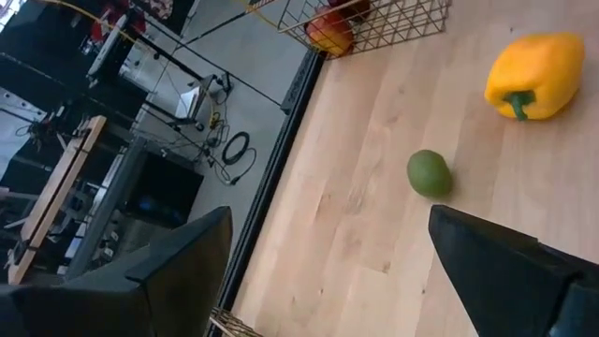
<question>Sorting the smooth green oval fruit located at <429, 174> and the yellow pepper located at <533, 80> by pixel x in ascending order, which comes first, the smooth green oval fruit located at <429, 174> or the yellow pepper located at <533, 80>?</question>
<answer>The smooth green oval fruit</answer>
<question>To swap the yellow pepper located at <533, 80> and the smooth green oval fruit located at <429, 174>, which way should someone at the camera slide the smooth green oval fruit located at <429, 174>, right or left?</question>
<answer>Right</answer>
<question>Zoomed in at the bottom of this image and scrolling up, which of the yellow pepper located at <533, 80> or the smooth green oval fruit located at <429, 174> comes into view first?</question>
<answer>The smooth green oval fruit</answer>
